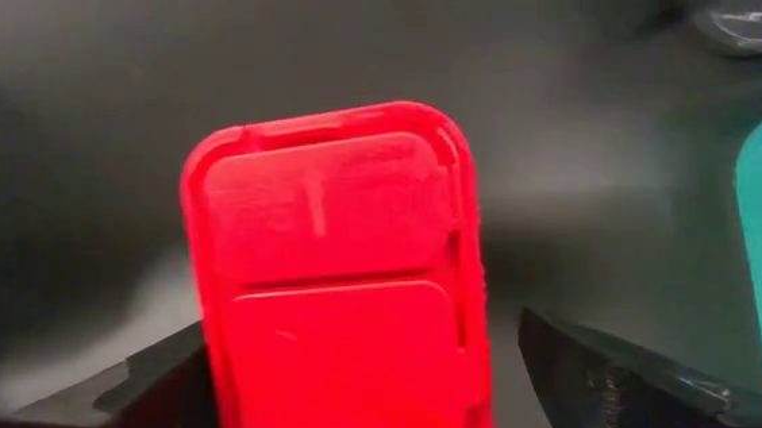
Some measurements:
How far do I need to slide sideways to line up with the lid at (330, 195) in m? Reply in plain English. Lining my fingers up with the lid at (330, 195) takes a sideways move of 0.012m left.
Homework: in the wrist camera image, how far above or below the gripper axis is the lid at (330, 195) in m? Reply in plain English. In the wrist view, the vertical jog that puts the tool tip in line with the lid at (330, 195) is 0.039m up.
